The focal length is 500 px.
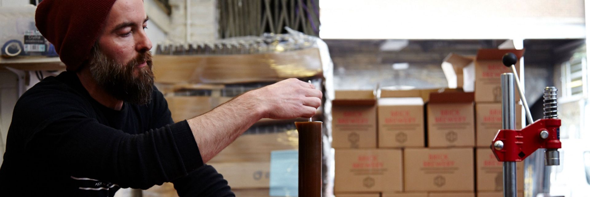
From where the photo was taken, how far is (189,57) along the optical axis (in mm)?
2660

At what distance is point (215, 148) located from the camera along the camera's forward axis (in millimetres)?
1015

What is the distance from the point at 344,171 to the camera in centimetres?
306

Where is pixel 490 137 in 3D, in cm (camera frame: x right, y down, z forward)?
(118, 23, 303)

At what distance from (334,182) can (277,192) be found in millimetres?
558

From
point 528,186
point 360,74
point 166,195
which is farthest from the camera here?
point 360,74

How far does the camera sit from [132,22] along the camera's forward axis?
122 centimetres

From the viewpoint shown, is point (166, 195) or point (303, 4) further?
point (303, 4)

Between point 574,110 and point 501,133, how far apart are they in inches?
231

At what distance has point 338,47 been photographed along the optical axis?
7.39m

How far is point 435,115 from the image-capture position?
302 cm

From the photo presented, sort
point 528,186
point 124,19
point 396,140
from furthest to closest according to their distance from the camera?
point 528,186 > point 396,140 > point 124,19

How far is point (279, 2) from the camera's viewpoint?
11.6ft

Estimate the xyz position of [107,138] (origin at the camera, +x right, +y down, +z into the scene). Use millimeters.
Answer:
(-374, 80, 1000)

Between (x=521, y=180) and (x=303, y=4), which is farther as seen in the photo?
(x=303, y=4)

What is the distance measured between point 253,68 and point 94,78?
56.1 inches

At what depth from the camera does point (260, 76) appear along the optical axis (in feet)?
8.63

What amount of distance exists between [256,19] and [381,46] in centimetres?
414

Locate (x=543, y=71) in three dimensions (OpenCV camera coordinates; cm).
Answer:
(373, -41, 754)

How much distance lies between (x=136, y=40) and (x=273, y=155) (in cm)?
148

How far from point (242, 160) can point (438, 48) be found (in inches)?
219

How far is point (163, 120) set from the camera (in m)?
1.53

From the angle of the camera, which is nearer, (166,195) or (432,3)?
(166,195)
